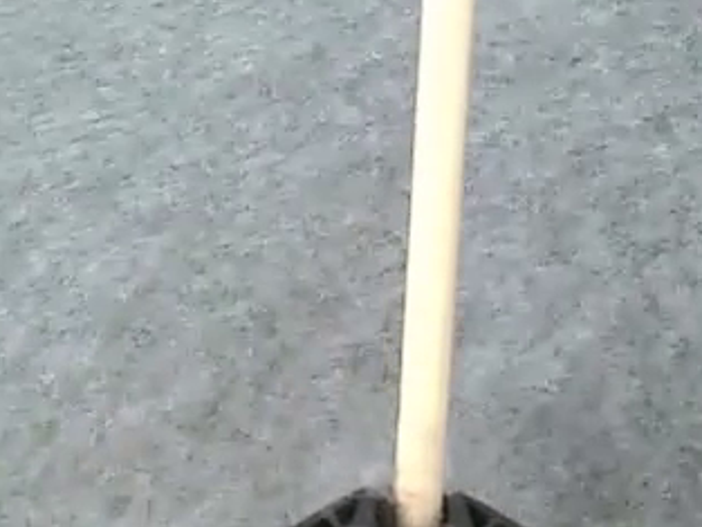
checking depth order, the spot at x=516, y=472 or the spot at x=250, y=137 nearer the camera? Reply in plain English. I'd say the spot at x=516, y=472.
What depth does the camera see the spot at x=234, y=294 at? Reply in plain English. That's 28.7 cm.
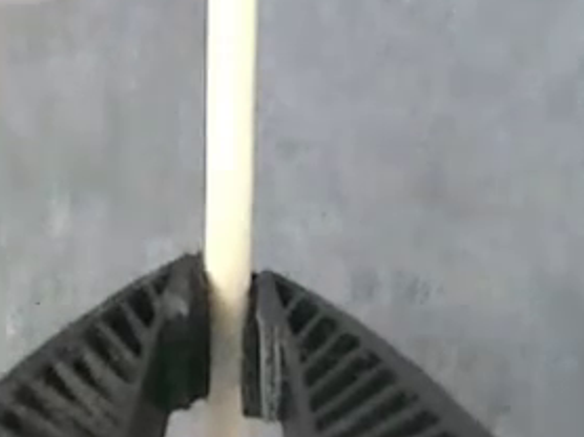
checking depth order, the spot at x=305, y=122 or the spot at x=265, y=360 nearer the camera? Reply in plain English. I'd say the spot at x=265, y=360.
What depth does the camera see the spot at x=61, y=156 at? Reply in plain English. That's 23.4 cm.
